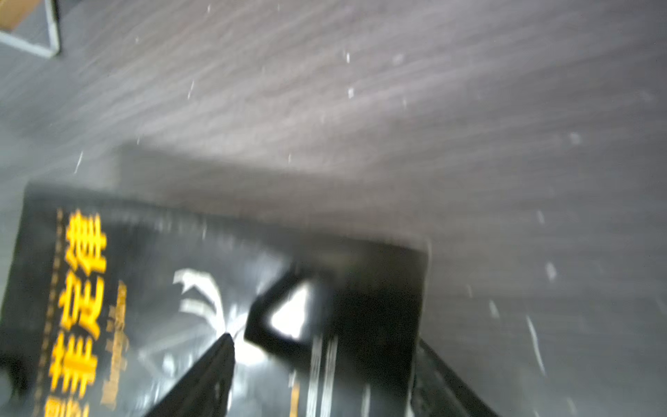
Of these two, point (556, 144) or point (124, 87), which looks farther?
point (124, 87)

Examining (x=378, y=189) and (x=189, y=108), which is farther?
(x=189, y=108)

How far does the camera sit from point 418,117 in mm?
93

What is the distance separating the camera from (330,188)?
4.29 inches

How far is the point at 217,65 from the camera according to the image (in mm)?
130

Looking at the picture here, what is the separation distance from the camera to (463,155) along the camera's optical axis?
88 millimetres

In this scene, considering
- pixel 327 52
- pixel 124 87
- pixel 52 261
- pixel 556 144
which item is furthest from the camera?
pixel 124 87

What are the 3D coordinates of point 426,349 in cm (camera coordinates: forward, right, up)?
(8.0, 3.7, -4.4)

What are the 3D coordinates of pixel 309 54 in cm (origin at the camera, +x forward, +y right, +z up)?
(11.0, -0.5, 6.8)

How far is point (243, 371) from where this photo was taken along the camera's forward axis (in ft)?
0.322

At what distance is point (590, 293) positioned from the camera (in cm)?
7.7

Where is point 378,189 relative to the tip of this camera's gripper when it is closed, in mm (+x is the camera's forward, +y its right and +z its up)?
(7, 26, 59)

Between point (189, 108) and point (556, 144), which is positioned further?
point (189, 108)

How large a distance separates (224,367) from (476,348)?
0.309 ft

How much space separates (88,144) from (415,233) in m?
0.247

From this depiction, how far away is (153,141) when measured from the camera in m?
0.154

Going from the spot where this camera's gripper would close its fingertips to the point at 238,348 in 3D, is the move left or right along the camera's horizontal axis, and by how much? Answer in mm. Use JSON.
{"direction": "left", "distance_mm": 33}

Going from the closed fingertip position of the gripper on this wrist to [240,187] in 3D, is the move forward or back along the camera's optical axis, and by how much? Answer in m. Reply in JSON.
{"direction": "forward", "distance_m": 0.034}

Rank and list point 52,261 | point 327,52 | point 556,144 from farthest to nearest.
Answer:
point 52,261 → point 327,52 → point 556,144

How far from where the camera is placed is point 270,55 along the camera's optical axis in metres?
0.117

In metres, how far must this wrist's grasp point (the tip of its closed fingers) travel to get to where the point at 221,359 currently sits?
0.035

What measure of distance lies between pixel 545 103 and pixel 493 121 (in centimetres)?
1.5

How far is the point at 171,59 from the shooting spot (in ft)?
0.473

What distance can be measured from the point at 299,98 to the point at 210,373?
10.8cm

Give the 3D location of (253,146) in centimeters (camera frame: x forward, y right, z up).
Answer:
(12.4, -3.5, 3.2)

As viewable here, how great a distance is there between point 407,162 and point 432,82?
30 millimetres

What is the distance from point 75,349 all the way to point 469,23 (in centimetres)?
23.5
